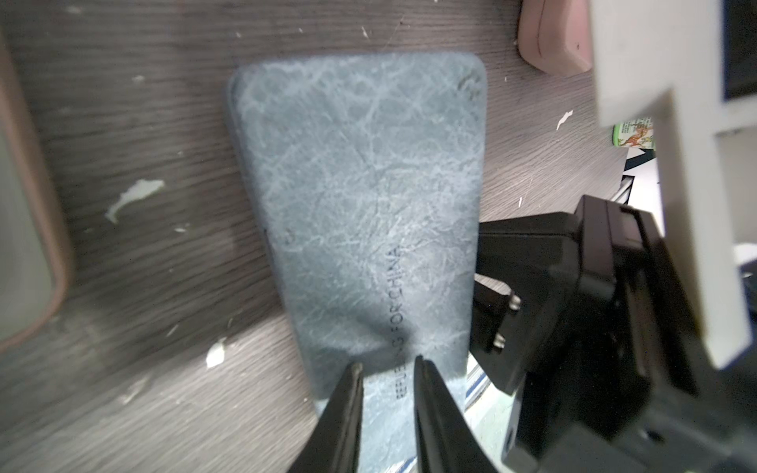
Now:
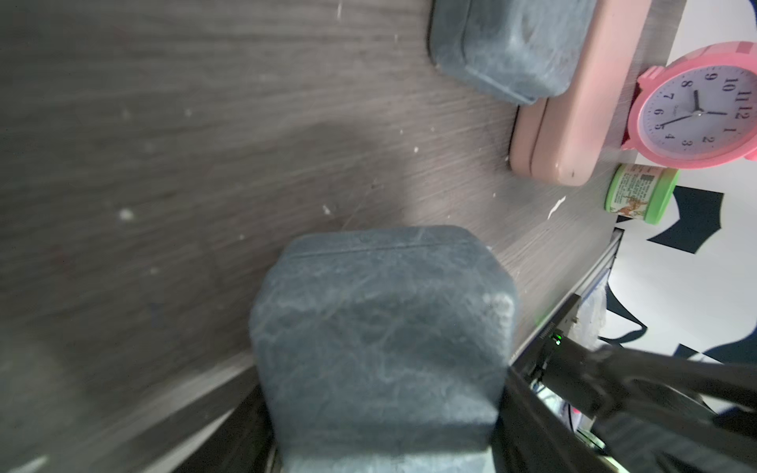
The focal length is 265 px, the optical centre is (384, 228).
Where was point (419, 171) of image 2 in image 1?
[439, 23]
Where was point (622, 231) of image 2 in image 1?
[632, 177]
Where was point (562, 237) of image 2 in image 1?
[572, 157]
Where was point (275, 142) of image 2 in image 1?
out of view
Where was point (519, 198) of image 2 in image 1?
[529, 93]
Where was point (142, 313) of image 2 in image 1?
[229, 73]
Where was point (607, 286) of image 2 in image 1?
hidden
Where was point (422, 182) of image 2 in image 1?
[441, 36]
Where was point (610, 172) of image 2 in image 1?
hidden
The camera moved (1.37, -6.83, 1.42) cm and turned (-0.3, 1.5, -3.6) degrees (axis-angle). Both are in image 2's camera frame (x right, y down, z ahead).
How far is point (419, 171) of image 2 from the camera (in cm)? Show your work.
Match in image 1: (439, 23)
Lens distortion: small, but non-square pixels can throw off triangulation
Estimated depth ≈ 11.3 cm
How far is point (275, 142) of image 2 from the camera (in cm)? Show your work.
Match in image 1: out of view, so can't triangulate
Estimated depth ≈ 7.4 cm
